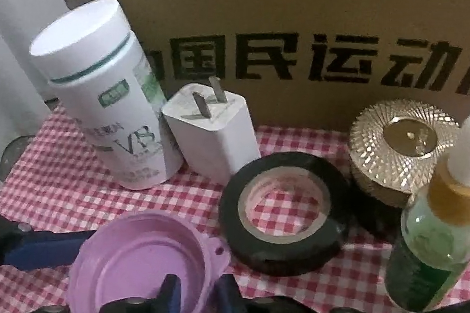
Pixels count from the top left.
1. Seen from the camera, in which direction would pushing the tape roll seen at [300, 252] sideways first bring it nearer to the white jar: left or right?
left
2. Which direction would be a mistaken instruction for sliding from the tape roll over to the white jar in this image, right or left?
right
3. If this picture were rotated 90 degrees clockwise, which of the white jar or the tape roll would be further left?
the tape roll
